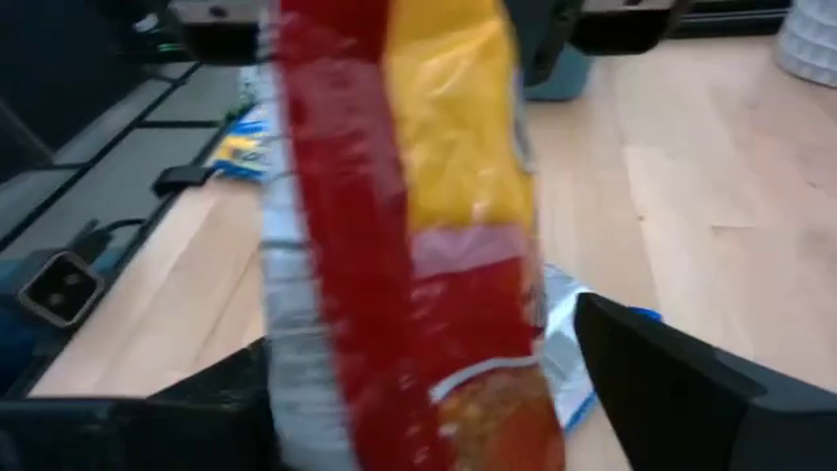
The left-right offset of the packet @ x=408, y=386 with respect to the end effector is 1.2 centimeters to the left.
